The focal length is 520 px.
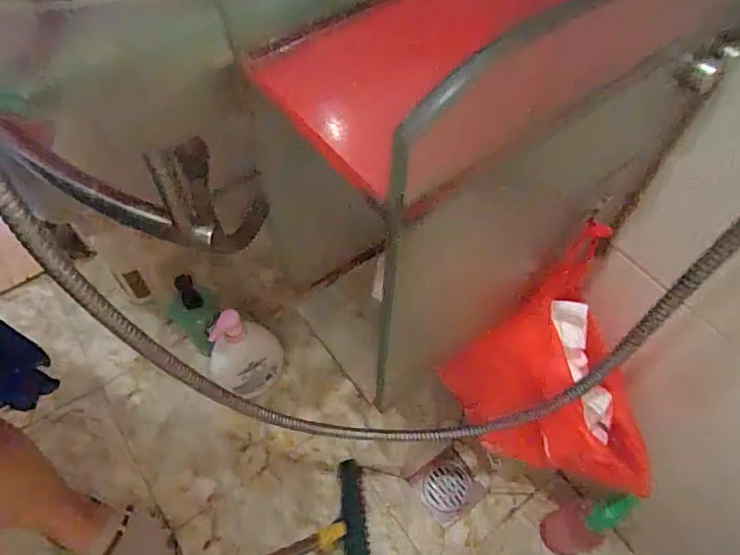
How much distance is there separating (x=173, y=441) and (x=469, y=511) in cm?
51.4

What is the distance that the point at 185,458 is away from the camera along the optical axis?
87.0cm

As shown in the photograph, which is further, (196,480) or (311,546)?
(196,480)

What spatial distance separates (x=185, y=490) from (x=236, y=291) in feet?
1.19

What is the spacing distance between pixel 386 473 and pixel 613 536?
0.39 metres

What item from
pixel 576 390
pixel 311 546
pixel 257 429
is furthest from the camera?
pixel 257 429

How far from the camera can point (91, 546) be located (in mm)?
759

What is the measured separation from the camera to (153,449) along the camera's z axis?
0.87 m

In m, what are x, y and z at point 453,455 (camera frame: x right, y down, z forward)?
(0.146, 0.311, 0.902)

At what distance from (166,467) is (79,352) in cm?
29.2

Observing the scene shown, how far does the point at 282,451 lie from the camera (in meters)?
0.89

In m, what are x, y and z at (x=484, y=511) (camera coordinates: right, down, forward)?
(0.192, 0.394, 0.870)

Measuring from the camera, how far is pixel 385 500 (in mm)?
863

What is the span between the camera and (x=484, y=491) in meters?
0.88

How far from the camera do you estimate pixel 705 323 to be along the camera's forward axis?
48.7 centimetres

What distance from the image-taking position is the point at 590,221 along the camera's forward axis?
0.42 m

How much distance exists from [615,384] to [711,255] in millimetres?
253

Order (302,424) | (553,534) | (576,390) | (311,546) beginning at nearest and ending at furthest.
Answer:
(576,390) < (302,424) < (311,546) < (553,534)

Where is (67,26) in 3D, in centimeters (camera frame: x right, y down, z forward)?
(-18.2, -15.1, 31.2)

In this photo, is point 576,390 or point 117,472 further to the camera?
point 117,472

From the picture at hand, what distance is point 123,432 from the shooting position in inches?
36.44

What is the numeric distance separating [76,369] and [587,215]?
924 millimetres

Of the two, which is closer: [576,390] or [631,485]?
[576,390]
